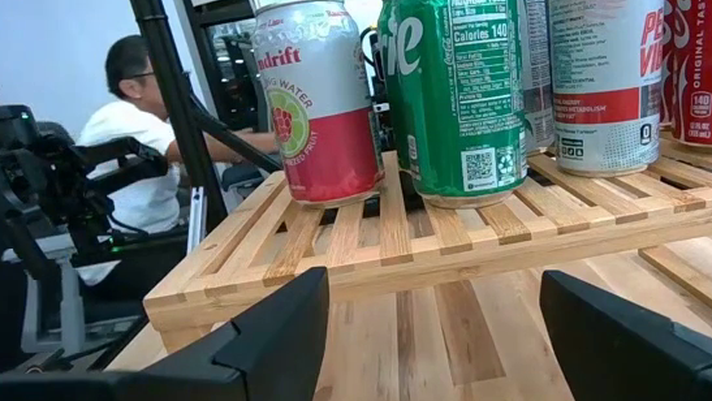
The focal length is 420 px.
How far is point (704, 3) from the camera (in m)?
0.220
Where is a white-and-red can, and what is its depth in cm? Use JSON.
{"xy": [307, 41], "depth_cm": 23.6}
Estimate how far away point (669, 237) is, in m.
0.196
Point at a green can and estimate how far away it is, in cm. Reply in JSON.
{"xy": [457, 34], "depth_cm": 19.6}
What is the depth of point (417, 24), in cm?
20.0
